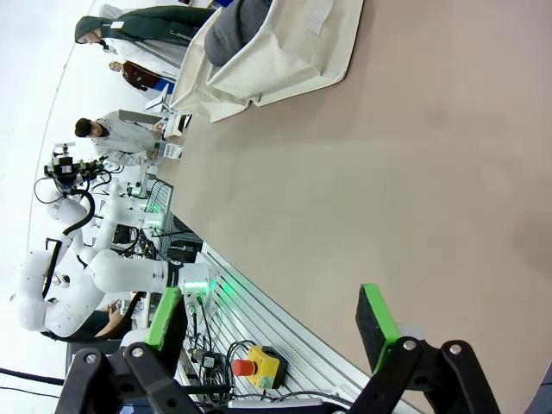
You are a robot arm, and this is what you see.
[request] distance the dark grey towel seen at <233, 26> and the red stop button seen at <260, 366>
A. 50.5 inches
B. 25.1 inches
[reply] B
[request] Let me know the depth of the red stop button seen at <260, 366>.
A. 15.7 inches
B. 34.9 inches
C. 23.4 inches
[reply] C
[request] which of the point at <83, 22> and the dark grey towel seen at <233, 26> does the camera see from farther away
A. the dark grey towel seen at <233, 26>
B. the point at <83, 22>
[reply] B
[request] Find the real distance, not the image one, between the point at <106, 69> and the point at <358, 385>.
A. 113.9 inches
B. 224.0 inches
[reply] B
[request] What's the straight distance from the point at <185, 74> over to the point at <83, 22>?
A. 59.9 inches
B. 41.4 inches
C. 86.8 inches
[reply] A
